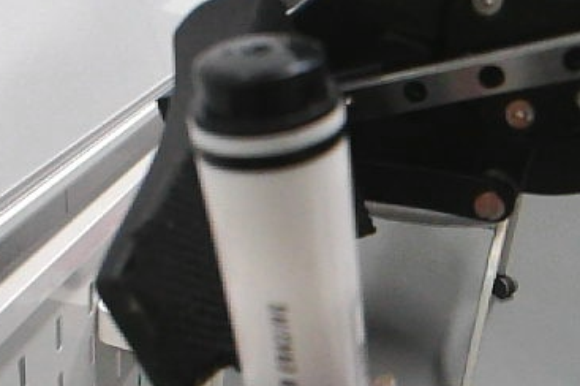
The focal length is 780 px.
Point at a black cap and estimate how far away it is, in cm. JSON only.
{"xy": [258, 81], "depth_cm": 7.5}
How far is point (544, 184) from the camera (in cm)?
16.6
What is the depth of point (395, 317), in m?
1.79
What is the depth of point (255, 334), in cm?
8.9
